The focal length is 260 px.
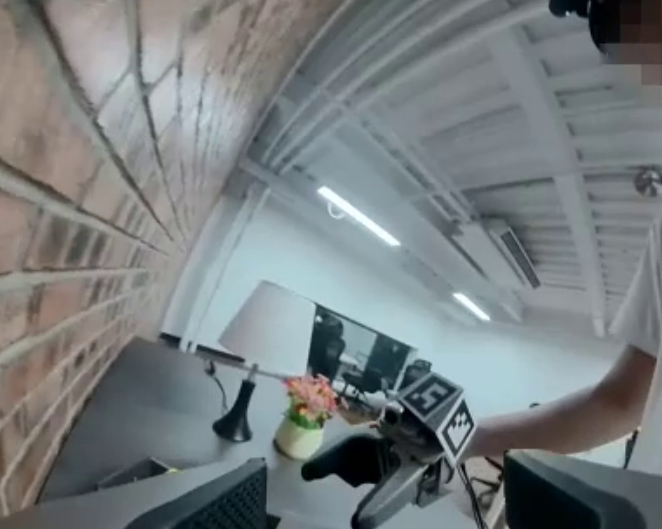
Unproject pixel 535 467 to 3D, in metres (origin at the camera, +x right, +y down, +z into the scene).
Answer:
(0.058, 0.057, 0.047)

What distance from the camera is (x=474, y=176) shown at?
2328 mm

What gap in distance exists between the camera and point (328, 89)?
1.819 metres

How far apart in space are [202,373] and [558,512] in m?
1.009

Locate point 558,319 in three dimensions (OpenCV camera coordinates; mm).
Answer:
(3718, 763, 3279)

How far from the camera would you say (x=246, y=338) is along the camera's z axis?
1.710ft

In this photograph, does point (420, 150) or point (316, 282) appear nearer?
point (420, 150)

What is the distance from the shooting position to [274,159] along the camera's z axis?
3043mm

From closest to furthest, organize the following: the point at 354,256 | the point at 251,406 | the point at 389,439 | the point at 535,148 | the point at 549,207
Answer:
the point at 389,439 < the point at 251,406 < the point at 535,148 < the point at 549,207 < the point at 354,256

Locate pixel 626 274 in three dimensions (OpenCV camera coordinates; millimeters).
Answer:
(3232, -82, 1851)

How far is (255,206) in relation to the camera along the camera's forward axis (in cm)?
367.3

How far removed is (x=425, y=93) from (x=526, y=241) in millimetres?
2018

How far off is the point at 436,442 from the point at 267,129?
345.1 cm

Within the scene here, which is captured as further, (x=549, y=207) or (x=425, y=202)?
(x=425, y=202)

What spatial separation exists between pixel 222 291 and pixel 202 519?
3909 millimetres

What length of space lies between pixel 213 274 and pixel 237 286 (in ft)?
1.251

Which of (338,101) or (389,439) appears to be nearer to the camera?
(389,439)

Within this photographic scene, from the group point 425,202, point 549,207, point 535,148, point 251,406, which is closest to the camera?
point 251,406

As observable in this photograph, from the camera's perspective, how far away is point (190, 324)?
3.404 meters

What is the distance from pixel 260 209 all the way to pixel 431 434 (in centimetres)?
392.9

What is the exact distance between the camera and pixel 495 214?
258.2 centimetres

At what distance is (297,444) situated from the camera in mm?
525

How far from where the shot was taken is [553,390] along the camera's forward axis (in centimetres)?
278.9
